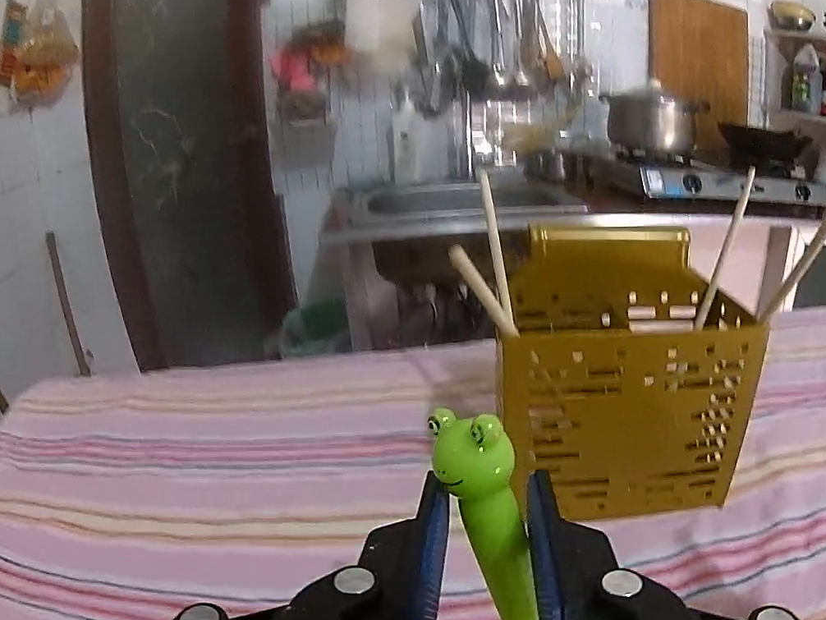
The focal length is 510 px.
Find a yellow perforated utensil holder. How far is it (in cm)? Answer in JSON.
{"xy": [634, 404], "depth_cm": 26.8}
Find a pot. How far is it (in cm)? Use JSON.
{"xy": [652, 122], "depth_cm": 114.3}
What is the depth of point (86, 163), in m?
1.167
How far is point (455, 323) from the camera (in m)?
1.486
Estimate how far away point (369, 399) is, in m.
0.420
